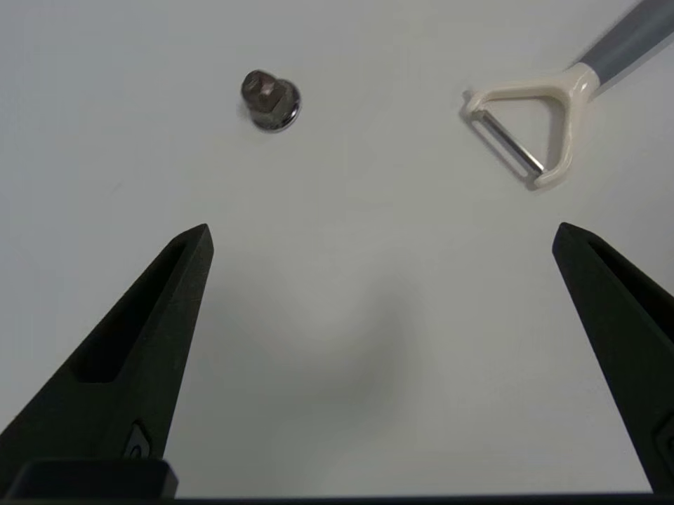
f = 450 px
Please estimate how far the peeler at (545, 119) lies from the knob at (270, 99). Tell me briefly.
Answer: The 3D distance between the peeler at (545, 119) and the knob at (270, 99) comes to 6.2 in.
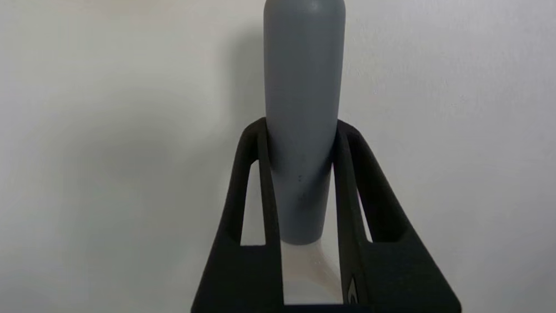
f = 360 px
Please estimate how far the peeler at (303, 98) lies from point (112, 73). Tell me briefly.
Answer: The 3D distance between the peeler at (303, 98) and point (112, 73) comes to 3.7 in.
